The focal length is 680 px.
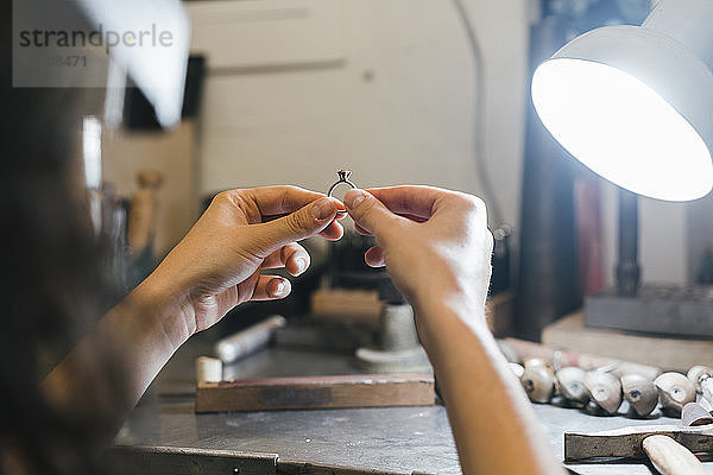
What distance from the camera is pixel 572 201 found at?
1.32m

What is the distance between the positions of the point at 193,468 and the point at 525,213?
2.66 feet

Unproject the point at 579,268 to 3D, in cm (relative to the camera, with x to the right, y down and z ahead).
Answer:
(44, 6, 135)

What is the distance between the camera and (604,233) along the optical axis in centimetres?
143

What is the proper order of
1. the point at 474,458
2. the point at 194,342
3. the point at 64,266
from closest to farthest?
the point at 64,266, the point at 474,458, the point at 194,342

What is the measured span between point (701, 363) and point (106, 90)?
3.88ft

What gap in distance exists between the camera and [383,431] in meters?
0.78

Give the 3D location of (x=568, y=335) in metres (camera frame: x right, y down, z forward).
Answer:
(0.34, 0.16, 1.10)

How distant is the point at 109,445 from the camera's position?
1.48ft

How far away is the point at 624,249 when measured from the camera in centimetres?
117

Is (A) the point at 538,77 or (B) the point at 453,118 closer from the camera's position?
(A) the point at 538,77

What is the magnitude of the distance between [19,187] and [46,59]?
1.07 metres

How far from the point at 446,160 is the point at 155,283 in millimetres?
961

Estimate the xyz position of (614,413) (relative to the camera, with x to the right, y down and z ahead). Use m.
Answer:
(0.31, 0.21, 0.81)

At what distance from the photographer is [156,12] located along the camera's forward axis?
5.15 ft

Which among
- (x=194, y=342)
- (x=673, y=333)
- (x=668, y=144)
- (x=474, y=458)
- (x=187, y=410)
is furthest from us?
(x=194, y=342)

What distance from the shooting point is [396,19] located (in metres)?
1.58

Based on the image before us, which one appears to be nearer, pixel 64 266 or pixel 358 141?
pixel 64 266

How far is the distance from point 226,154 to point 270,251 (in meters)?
1.10

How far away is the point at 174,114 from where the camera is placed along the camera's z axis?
170 cm

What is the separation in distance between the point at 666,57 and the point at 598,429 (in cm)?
41

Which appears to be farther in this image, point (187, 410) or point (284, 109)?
point (284, 109)

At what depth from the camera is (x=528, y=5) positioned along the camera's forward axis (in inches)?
58.0
